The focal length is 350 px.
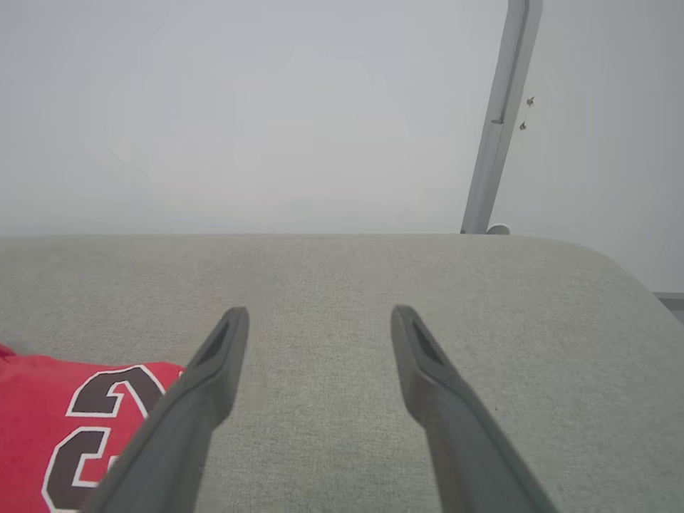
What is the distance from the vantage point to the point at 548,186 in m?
0.700

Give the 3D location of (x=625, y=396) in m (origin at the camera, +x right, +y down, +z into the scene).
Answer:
(0.209, 0.103, 0.270)

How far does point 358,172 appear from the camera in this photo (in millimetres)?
606

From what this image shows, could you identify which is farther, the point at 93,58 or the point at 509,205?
the point at 509,205

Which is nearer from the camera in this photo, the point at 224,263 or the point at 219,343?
the point at 219,343

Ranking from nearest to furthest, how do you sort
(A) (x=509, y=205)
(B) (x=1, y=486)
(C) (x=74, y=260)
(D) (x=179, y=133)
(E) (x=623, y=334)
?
(B) (x=1, y=486) < (E) (x=623, y=334) < (C) (x=74, y=260) < (D) (x=179, y=133) < (A) (x=509, y=205)

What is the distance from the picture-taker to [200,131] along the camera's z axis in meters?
0.563

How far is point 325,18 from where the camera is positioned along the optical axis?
0.471 meters

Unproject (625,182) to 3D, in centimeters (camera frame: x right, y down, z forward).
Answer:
(53.1, -14.0, 68.9)

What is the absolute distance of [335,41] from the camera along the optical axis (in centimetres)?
49.0

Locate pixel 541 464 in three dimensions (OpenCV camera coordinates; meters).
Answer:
(0.124, 0.130, 0.226)

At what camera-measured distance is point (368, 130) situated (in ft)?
1.858

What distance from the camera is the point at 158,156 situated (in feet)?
1.911

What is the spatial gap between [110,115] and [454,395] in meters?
0.670

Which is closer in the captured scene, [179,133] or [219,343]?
[219,343]

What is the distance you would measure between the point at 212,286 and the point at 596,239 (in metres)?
0.774

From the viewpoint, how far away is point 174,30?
1.541 feet

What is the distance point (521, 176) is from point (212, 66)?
1.891ft

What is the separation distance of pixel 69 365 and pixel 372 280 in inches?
10.84

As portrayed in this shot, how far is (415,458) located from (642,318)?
26.8 cm

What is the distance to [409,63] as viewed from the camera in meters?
0.512

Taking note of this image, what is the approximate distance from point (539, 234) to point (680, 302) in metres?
0.349

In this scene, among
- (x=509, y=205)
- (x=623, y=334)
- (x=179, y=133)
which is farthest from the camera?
(x=509, y=205)
